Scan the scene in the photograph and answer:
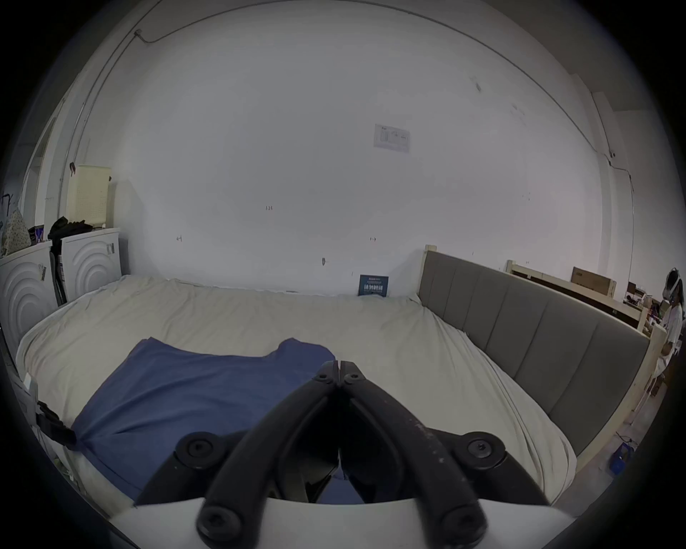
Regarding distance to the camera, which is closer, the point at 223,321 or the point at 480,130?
the point at 223,321

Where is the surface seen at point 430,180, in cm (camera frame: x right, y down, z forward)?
(54.1, -58.6, 109.4)

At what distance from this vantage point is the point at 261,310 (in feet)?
2.662

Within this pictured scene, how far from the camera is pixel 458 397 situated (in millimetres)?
392

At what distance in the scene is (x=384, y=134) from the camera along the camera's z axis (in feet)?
3.300

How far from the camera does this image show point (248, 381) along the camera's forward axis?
0.411 metres

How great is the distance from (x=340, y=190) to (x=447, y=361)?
968 mm

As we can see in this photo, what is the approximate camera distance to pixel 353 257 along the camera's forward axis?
45.87 inches

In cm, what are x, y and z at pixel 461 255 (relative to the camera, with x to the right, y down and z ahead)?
(79.5, -13.6, 121.9)

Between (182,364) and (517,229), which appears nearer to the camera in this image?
(182,364)

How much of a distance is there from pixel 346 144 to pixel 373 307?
0.914m

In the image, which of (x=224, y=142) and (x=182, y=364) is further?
(x=224, y=142)

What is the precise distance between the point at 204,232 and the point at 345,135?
101.5 cm

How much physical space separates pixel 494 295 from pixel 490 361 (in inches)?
8.51

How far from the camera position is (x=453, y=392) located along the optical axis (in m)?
0.413

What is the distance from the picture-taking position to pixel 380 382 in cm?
46.9

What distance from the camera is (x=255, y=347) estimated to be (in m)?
0.550

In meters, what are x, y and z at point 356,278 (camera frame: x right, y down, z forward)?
(0.079, 0.020, 1.194)

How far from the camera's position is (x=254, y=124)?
35.96 inches

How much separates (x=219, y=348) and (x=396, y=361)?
528 mm

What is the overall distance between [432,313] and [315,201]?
846mm

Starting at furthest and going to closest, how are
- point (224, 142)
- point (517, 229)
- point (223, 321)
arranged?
1. point (517, 229)
2. point (224, 142)
3. point (223, 321)

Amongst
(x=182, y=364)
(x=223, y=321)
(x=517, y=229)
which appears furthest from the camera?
(x=517, y=229)
